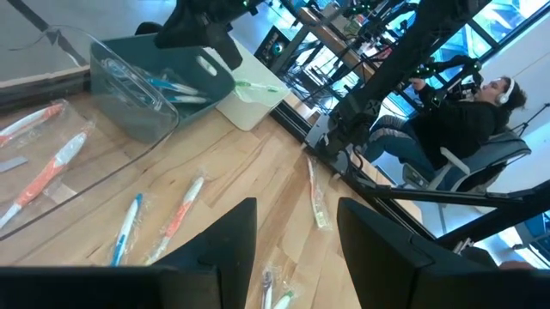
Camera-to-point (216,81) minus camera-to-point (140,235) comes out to 19.4 centimeters.
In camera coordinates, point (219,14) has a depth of 36.1 centimeters.
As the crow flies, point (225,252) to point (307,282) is 39.6 centimeters.
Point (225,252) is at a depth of 6.3 centimeters.
